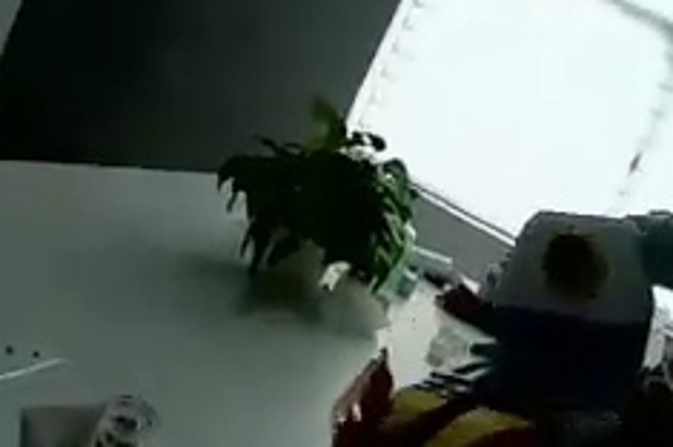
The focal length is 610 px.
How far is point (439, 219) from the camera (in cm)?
255.4
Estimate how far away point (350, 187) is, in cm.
109.9
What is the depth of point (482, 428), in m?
0.181
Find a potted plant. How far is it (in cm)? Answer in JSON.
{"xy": [325, 202], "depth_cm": 109.0}
